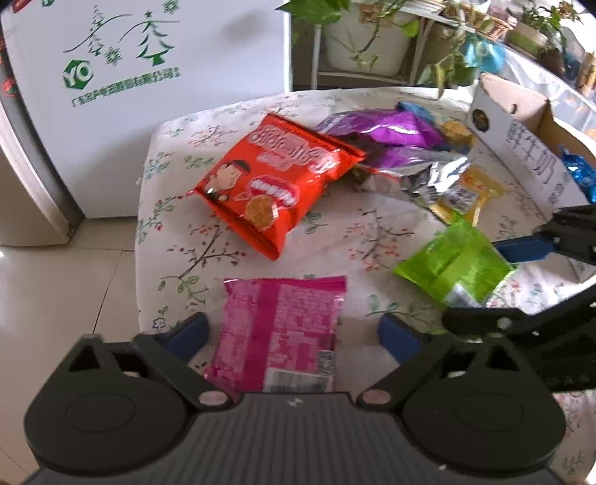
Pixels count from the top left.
Of the two, the point at (219, 158) and the point at (188, 87), the farther is the point at (188, 87).
As the crow flies, the point at (188, 87) to the point at (243, 194) is 28.4 cm.
The point at (453, 396) lies at a distance from the point at (457, 437) of about 1.4 cm.
The point at (391, 84) is at a depth of 57.6 cm.
The point at (457, 437) appears at a camera distance of 3.9 cm.
